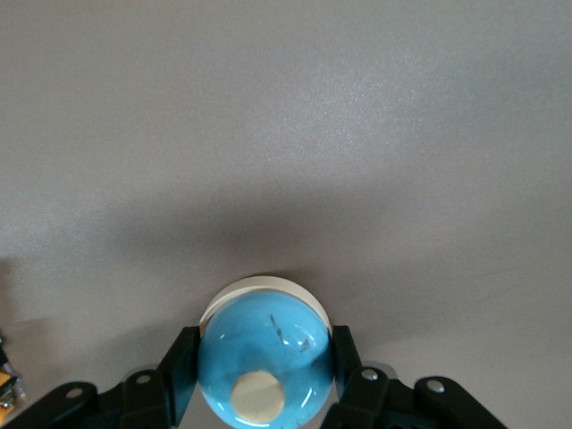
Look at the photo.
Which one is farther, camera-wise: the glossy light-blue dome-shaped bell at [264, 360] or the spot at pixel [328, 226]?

spot at pixel [328, 226]

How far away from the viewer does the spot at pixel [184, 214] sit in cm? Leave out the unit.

16.2

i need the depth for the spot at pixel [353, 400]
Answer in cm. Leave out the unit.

9.7

